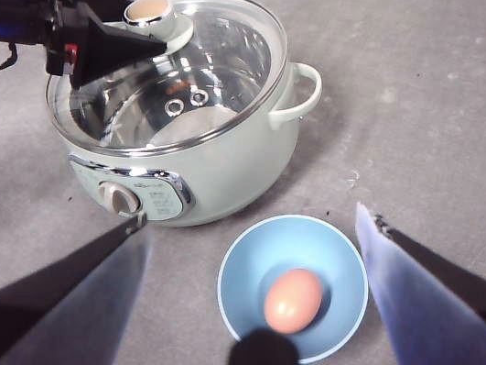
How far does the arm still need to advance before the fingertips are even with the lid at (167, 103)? 35.6 centimetres
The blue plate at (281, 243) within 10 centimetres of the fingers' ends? no
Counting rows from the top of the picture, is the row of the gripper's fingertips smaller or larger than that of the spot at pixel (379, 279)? smaller
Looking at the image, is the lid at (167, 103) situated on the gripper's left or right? left
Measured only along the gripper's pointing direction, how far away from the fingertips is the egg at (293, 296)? 15.6 centimetres
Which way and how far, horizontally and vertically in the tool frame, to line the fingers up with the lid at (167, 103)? left by 10.4 centimetres, down by 5.9 centimetres
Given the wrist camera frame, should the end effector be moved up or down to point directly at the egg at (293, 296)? down
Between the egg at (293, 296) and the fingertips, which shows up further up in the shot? the fingertips
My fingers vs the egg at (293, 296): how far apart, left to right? right by 3.0 centimetres
